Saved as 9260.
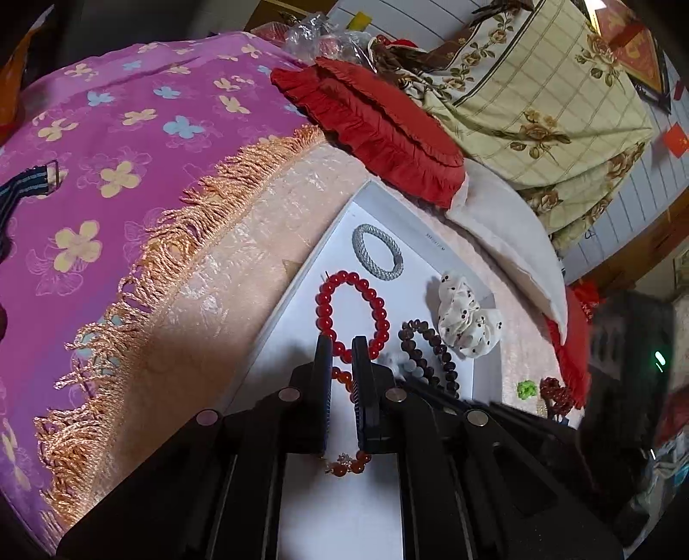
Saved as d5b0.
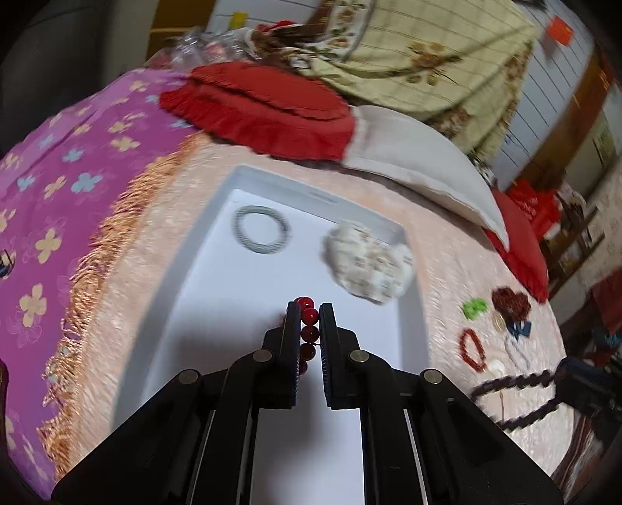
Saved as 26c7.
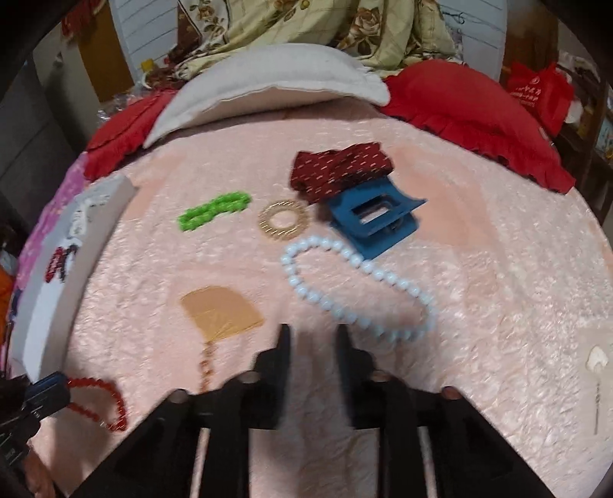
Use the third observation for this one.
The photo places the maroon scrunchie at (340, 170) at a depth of 15.5 centimeters.
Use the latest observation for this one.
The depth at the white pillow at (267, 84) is 24.8 centimeters.
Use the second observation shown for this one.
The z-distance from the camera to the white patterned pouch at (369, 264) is 20.6 centimeters.
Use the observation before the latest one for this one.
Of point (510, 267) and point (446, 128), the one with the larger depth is point (446, 128).
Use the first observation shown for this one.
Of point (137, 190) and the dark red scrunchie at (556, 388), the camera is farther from the dark red scrunchie at (556, 388).
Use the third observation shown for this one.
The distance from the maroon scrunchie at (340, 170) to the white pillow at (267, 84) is 22.5 centimeters.
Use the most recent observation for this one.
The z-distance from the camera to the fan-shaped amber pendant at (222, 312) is 16.2 centimeters.
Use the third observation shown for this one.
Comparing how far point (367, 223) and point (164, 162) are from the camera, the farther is point (164, 162).
